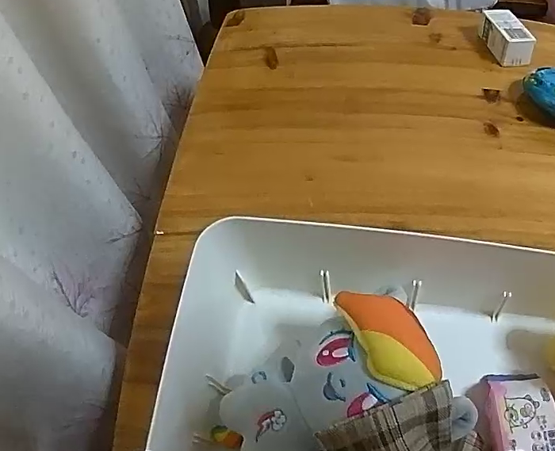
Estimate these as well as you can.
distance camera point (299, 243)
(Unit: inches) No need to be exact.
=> 11 inches
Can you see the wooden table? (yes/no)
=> Yes
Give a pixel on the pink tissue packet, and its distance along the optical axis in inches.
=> (528, 433), 9 inches
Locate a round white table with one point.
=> Not in the image
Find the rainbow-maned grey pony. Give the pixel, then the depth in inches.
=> (314, 386), 9 inches
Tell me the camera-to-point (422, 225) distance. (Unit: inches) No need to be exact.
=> 14 inches
